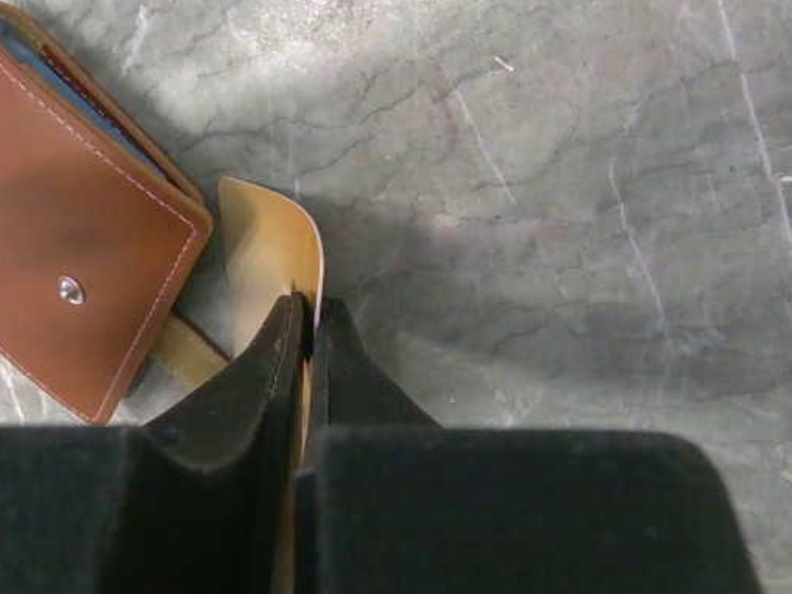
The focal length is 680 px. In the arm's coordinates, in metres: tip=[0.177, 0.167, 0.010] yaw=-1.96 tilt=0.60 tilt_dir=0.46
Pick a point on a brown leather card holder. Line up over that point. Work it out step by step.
Brown leather card holder: at (70, 228)
Where the gripper would land: (336, 289)
Offset right in the picture ≈ -0.063 m
Offset up in the picture ≈ 0.009 m
Picture right, in the arm's axes = (cos(yaw), sin(yaw)) = (cos(-1.96), sin(-1.96)) = (-0.379, -0.925)
Picture up, in the arm's axes = (-sin(yaw), cos(yaw)) = (0.925, -0.379)
Move = offset right × picture right + offset up × picture up = -0.063 × (-0.379, -0.925) + 0.009 × (0.925, -0.379) = (0.032, 0.055) m
Target = tip + move = (0.177, 0.167) + (0.032, 0.055) = (0.209, 0.222) m
Length of the move = √(0.032² + 0.055²) = 0.064 m
Lined up to begin with (within 0.02 m)? 0.064 ≥ 0.02, so no
